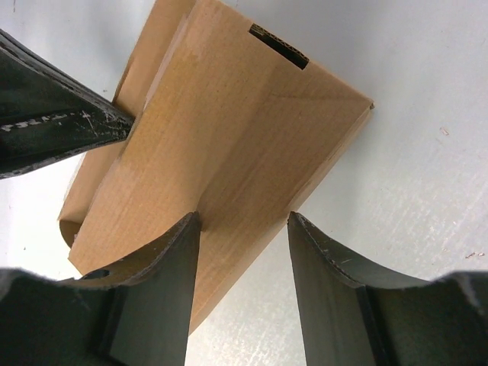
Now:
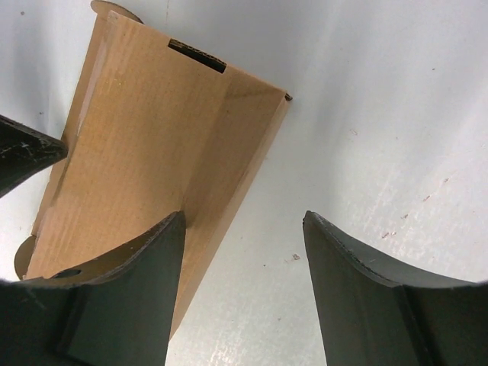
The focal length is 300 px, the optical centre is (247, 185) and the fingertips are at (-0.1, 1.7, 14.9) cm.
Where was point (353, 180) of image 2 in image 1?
[436, 187]
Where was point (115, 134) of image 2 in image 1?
[179, 117]
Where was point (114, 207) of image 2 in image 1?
[165, 189]
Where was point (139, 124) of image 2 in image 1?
[204, 111]
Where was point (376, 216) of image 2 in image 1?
[461, 232]
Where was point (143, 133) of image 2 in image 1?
[207, 121]
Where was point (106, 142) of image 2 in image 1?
[169, 123]
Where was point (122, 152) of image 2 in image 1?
[182, 137]
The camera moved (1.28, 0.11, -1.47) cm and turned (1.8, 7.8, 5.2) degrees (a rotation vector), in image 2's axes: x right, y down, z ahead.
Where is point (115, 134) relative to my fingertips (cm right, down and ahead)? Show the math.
In image 1: (179, 117)
Lens distortion: small
Corrected for the turn = (179, 117) rotated by (-1.8, -7.8, -5.2) degrees = (129, 133)
Disparity in x = 129 - 115 = 14 px
Pixels from centre = 129 - 247 = -118 px
Depth = (focal length · move right - pixels from centre · move ahead) / disparity = (300 · 1.28 - (-118) · (-1.47)) / 14 = (384 - 173.46) / 14 = 210.54 / 14 = 15.0 cm
Right of the camera = (x - centre x) · depth / focal length = (115 - 247) · 15.0 / 300 = -6.6 cm
Down from the camera = (y - centre y) · depth / focal length = (134 - 185) · 15.0 / 300 = -2.5 cm
Offset = (right, down, depth) - fingertips = (-6.6, -2.5, 15.0) - (-0.1, 1.7, 14.9) = (-6.5, -4.2, 0.1) cm
Would closing now pinch that exact spot? no
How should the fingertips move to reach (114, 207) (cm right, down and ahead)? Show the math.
In image 1: (165, 189)
Lens distortion: small
Corrected for the turn = (165, 189) rotated by (-1.8, -7.8, -5.2) degrees = (120, 209)
Disparity in x = 120 - 114 = 6 px, too small to triangulate
Depth ≈ 16.6 cm
Right of the camera = (x - centre x) · depth / focal length = (114 - 247) · 16.6 / 300 = -7.4 cm
Down from the camera = (y - centre y) · depth / focal length = (207 - 185) · 16.6 / 300 = 1.2 cm
Offset = (right, down, depth) - fingertips = (-7.4, 1.2, 16.6) - (-0.1, 1.7, 14.9) = (-7.3, -0.5, 1.7) cm
Would closing now pinch that exact spot? no
